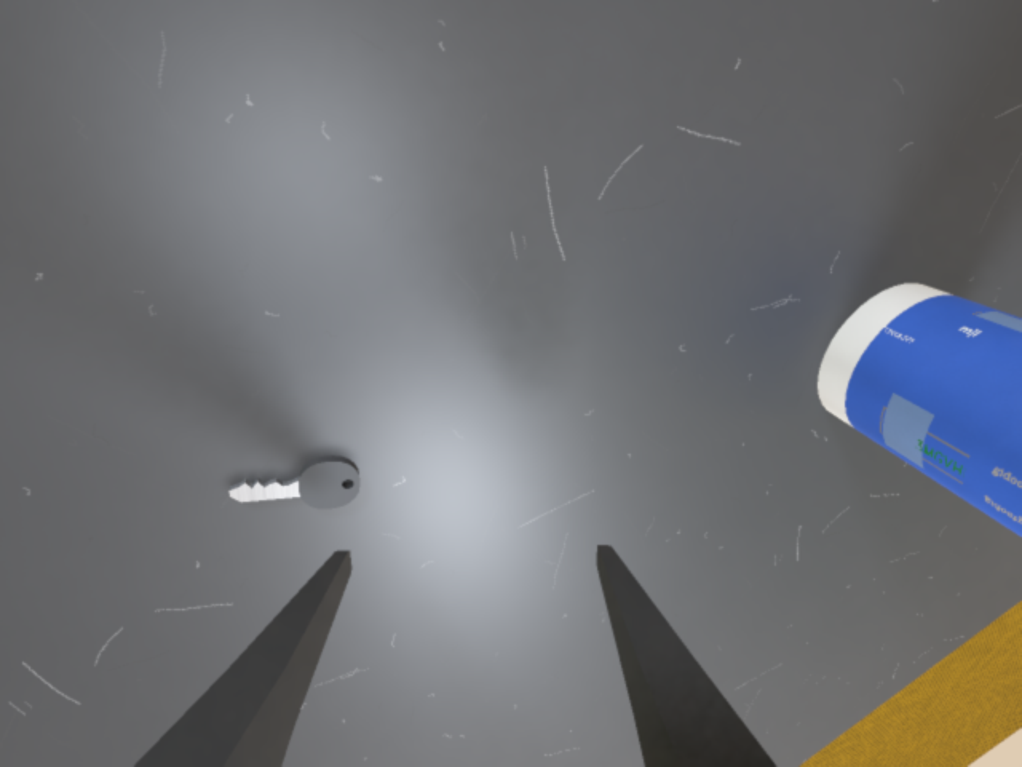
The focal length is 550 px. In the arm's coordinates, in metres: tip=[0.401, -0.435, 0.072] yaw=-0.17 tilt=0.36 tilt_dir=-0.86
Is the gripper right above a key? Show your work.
Key: pixel (308, 484)
Spot straight below the gripper: (450, 486)
Gap right in the picture ≈ -0.048 m
Gap up in the picture ≈ 0.016 m
Picture right, in the arm's axes = (cos(yaw), sin(yaw)) = (cos(-0.17), sin(-0.17)) = (0.986, -0.169)
Picture up, in the arm's axes = (-sin(yaw), cos(yaw)) = (0.169, 0.986)
Move = gap right · picture right + gap up · picture up = -0.048 · (0.986, -0.169) + 0.016 · (0.169, 0.986) = (-0.045, 0.024) m
Goal = tip + move = (0.401, -0.435) + (-0.045, 0.024) = (0.356, -0.411) m
Length of the move = √((-0.045)² + 0.024²) = 0.051 m
Lined up (within 0.02 m)? 0.051 ≥ 0.02, so no
